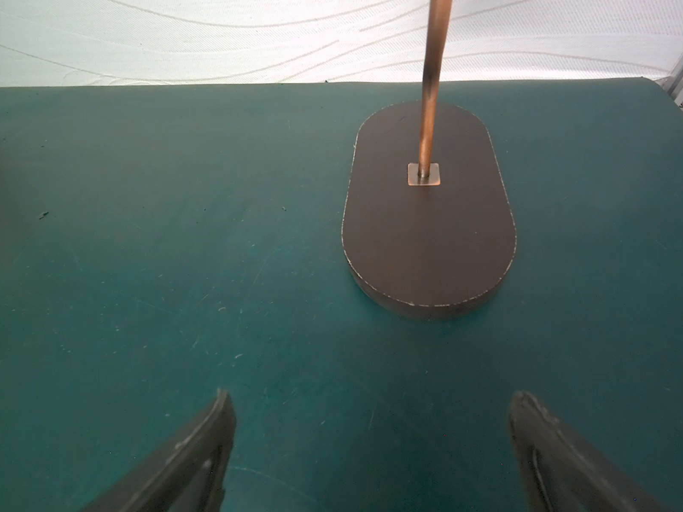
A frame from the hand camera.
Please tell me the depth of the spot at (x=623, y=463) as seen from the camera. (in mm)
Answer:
132 mm.
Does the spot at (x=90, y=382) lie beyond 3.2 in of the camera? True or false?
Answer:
True.
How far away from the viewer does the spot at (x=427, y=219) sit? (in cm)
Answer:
20.9 cm.
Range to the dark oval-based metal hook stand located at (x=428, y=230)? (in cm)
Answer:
20.4 cm.
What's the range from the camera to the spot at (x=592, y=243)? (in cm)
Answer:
20.2 cm.
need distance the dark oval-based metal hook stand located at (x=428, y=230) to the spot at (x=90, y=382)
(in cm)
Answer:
24.0 cm.
